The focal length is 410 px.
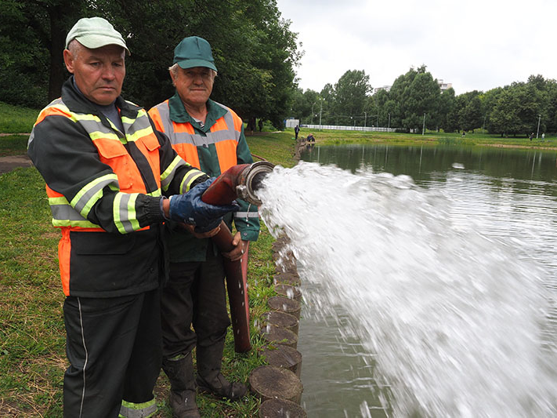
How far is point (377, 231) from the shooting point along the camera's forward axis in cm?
294

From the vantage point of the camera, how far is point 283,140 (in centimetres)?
3828

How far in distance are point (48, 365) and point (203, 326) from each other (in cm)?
119

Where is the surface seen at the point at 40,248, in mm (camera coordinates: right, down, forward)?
(-2886, 485, 4911)

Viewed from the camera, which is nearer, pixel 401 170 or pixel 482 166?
pixel 401 170

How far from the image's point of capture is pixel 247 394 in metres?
2.92

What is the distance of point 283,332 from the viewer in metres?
3.67

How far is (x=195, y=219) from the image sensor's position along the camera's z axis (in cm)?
191

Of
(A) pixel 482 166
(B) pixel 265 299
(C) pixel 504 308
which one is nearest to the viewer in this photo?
(C) pixel 504 308

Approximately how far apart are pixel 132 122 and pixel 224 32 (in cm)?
1257

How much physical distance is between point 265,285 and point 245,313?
1.69m

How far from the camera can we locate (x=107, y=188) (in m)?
1.85

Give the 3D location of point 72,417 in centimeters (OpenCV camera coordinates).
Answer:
(-100, 101, 196)

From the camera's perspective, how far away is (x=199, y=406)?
279 centimetres

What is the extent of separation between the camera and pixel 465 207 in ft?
37.6

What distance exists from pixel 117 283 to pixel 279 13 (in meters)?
37.3

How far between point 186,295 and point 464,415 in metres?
2.33

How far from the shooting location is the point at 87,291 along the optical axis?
6.21 feet

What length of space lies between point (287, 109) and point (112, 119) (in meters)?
39.8

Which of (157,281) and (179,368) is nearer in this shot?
(157,281)

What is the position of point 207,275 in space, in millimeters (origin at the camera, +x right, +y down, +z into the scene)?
(-481, 449, 2734)

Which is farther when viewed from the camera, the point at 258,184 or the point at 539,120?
the point at 539,120

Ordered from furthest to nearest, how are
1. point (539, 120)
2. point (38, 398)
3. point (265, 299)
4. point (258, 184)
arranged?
1. point (539, 120)
2. point (265, 299)
3. point (38, 398)
4. point (258, 184)
